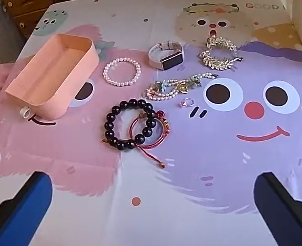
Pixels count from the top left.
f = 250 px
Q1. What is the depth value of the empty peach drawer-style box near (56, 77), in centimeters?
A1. 48.7

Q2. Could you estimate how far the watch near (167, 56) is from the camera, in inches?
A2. 16.8

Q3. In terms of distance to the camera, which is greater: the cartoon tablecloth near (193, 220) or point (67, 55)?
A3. point (67, 55)

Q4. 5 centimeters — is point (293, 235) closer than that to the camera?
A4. No

